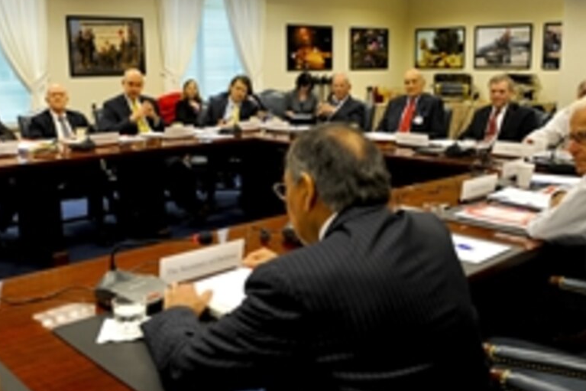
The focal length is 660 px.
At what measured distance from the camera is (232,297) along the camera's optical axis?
5.34 feet

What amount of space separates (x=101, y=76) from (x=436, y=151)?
454 cm

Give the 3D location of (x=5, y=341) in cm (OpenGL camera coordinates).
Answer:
(-65, -33, -144)

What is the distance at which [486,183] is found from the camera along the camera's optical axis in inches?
117

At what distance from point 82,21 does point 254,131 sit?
2.88 m

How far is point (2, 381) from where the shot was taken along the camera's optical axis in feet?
4.01

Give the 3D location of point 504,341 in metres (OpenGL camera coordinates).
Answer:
(0.66, -0.45, -2.08)

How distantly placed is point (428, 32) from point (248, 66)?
385cm

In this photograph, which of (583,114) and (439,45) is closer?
(583,114)

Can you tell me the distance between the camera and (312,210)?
4.71 ft

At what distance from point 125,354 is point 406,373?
23.6 inches

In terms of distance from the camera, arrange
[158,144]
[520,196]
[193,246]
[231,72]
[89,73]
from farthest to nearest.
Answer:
[231,72] > [89,73] > [158,144] > [520,196] > [193,246]

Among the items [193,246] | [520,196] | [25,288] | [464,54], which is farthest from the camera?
[464,54]

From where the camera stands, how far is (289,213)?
156cm

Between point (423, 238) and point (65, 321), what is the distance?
87 centimetres

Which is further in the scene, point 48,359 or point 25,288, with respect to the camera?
point 25,288

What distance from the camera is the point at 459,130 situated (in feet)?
27.9

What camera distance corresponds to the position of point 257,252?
78.7 inches

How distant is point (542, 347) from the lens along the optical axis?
6.78 ft

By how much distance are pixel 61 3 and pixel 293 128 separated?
3.25 m

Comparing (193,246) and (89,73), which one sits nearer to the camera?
(193,246)

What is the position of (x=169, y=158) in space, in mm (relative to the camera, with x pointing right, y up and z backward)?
(-1009, 307, -5357)

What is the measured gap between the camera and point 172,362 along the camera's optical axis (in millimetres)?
1251
